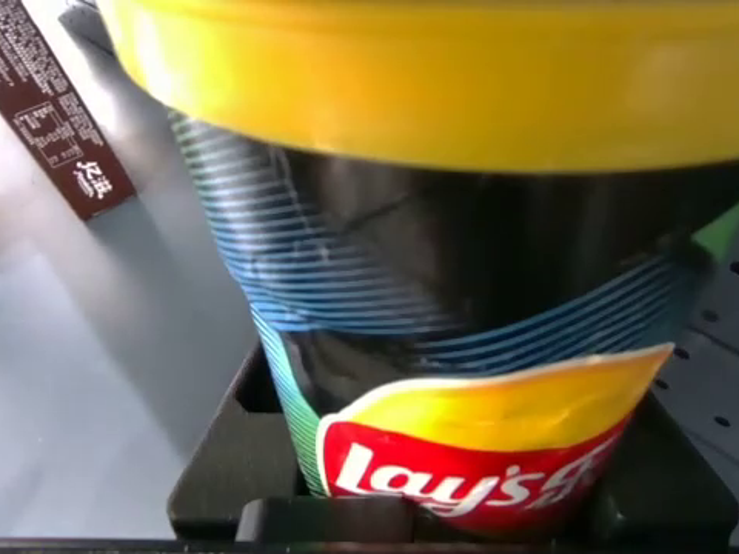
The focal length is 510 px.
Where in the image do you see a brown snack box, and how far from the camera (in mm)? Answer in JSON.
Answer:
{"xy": [36, 93], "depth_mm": 310}

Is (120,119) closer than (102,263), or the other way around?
(102,263)

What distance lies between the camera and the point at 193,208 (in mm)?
367

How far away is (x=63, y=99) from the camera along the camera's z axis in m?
0.32

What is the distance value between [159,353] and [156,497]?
82 millimetres

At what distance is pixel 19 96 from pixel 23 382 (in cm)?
16.9

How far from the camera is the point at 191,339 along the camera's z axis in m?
0.29

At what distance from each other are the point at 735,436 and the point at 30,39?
0.41 metres

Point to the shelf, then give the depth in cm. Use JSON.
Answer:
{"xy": [51, 339], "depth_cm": 30.3}

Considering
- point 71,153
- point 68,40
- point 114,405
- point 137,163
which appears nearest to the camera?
point 114,405

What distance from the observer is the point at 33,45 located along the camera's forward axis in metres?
0.30

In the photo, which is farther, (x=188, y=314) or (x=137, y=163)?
(x=137, y=163)

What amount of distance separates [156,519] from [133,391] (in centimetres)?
7.2

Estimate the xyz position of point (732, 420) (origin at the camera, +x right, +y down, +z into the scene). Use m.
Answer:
(0.143, 0.057, 0.193)

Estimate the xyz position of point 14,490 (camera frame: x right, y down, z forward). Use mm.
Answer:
(-169, 102, 244)

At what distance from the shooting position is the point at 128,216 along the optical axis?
0.37 m

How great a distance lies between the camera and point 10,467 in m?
0.25

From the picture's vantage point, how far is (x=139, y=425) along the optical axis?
0.26 metres

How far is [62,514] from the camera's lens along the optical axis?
23.3cm
